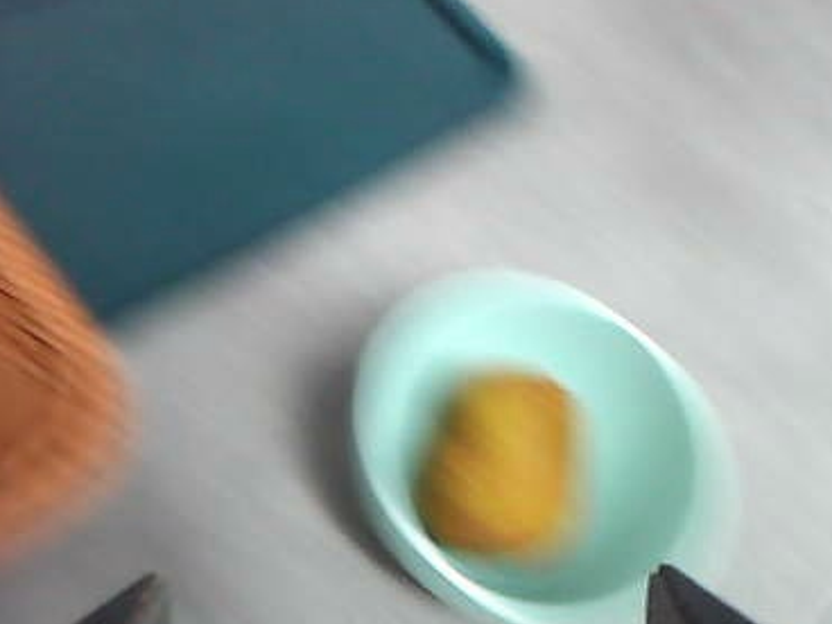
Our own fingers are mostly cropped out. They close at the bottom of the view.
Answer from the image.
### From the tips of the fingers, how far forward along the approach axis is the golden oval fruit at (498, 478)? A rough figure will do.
about 185 mm

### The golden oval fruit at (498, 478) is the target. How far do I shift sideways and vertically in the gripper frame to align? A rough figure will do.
26 mm to the right, 79 mm down

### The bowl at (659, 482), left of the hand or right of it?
right

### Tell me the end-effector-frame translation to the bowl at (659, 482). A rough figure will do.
84 mm to the right, 95 mm down, 212 mm forward

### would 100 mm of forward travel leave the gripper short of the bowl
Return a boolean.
true

